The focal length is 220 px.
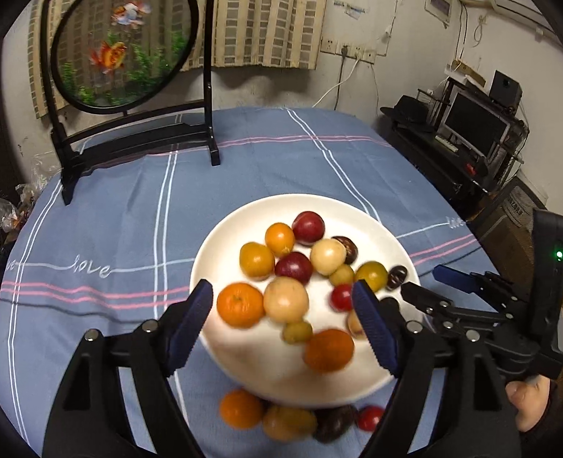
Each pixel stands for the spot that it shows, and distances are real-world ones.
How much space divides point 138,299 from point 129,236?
0.323 feet

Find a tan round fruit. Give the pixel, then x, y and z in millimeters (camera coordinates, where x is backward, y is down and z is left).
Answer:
(286,298), at (-186, 60, -4)

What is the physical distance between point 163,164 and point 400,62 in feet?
4.564

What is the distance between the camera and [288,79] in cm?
91.6

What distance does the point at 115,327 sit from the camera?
0.580 feet

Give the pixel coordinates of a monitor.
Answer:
(474, 122)

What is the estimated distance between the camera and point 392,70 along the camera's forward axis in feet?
3.100

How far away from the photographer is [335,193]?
1.161 feet

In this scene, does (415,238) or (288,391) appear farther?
(415,238)

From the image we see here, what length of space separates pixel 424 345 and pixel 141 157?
20.46 inches

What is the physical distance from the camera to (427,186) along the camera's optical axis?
1.354 ft

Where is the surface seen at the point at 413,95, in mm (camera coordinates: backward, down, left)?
(-1085, -872, -878)

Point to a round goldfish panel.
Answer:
[118,54]

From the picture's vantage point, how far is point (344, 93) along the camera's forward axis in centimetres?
102.8

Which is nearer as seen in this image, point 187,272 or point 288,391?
point 288,391

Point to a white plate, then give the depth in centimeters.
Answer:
(223, 254), 24.6 centimeters

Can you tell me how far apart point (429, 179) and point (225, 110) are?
0.941 meters

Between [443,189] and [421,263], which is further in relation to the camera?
[443,189]

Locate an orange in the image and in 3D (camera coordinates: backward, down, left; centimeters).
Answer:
[240, 304], at (-18.5, 6.7, 3.6)

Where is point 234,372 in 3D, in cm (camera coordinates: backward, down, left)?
(-15.4, 11.9, 3.8)

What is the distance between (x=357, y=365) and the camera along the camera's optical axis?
183mm

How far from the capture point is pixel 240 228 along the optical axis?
267mm
